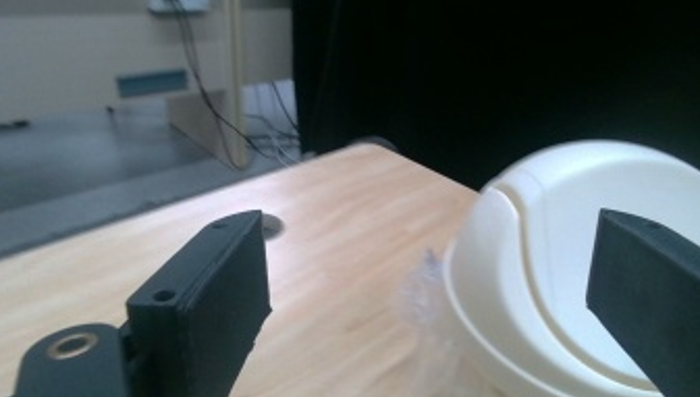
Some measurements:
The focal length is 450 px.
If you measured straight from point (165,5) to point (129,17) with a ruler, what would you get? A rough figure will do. 10 cm
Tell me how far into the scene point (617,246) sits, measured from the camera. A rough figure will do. 9 cm
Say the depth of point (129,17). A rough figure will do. 127 cm
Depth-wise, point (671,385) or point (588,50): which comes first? point (671,385)
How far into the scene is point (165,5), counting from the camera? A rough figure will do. 130 cm
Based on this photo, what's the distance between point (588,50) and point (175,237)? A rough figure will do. 84 cm
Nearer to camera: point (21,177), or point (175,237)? point (175,237)
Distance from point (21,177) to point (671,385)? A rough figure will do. 187 cm
